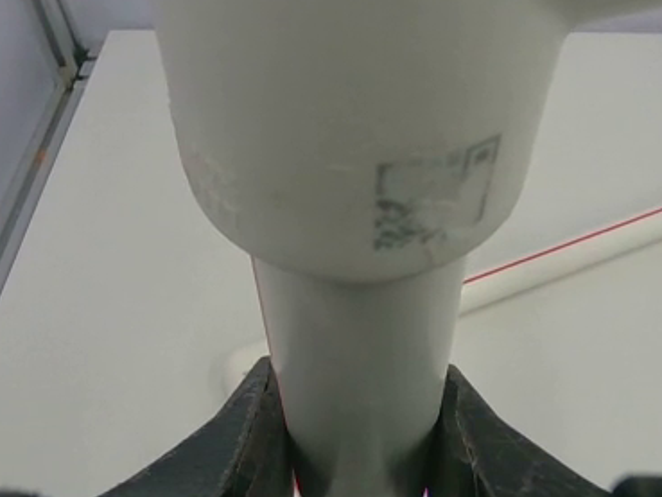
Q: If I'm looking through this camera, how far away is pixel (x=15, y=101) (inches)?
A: about 25in
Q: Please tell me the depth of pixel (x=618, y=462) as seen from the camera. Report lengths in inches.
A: about 16in
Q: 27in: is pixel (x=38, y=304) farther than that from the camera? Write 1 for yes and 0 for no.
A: 0
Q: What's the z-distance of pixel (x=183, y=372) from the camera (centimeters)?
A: about 46cm
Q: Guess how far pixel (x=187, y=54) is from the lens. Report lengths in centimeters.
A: about 6cm
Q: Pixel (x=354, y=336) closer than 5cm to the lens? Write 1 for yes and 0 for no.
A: 0
